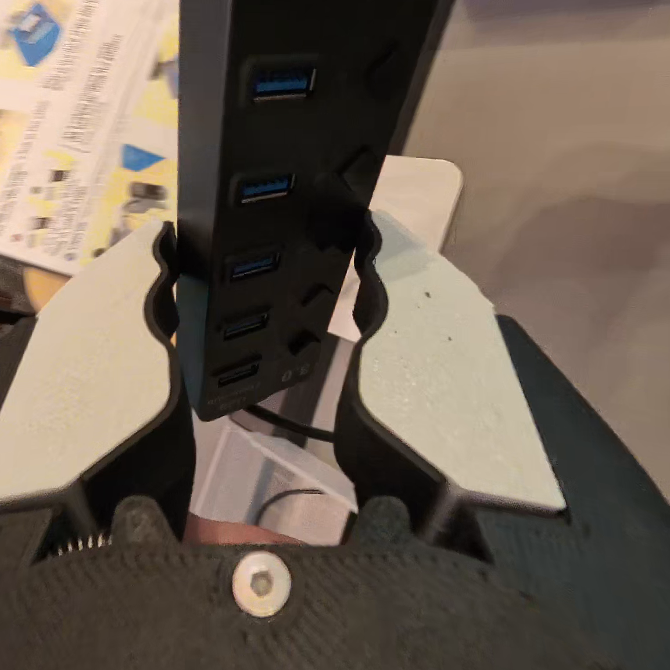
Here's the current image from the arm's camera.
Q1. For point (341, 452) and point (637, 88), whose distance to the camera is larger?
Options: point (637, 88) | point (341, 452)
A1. point (637, 88)

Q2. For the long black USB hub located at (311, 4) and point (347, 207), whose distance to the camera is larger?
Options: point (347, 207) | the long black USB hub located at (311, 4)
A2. point (347, 207)

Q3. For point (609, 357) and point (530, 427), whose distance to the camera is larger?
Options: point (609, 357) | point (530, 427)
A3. point (609, 357)

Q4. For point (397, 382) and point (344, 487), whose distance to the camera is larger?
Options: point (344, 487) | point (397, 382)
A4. point (344, 487)

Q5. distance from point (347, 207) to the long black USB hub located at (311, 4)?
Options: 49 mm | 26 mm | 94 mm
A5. 49 mm

